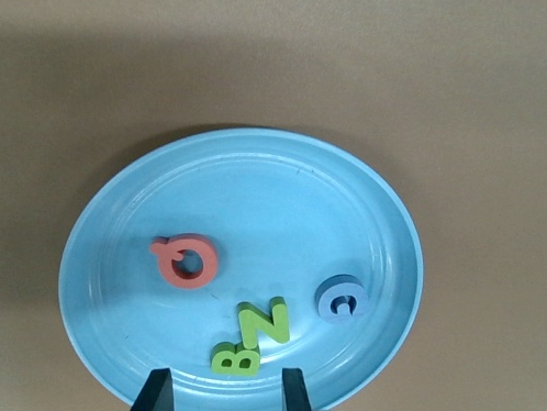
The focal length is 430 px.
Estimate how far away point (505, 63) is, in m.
0.212
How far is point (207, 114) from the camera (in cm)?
21.1
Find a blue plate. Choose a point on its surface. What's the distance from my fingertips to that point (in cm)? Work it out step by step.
Where the fingertips would meet: pixel (226, 391), depth: about 16.4 cm
Blue plate: pixel (293, 213), depth: about 23.5 cm
Forward = object depth - fingertip depth = 23.5 - 16.4 = 7.1 cm
Right of the fingertips: about 3.3 cm
Down from the fingertips: about -7.3 cm
Total distance = sqrt(forward^2 + right^2 + down^2) = sqrt(7.1^2 + 3.3^2 + (-7.3)^2) = 10.7 cm
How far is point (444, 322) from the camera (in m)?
0.285
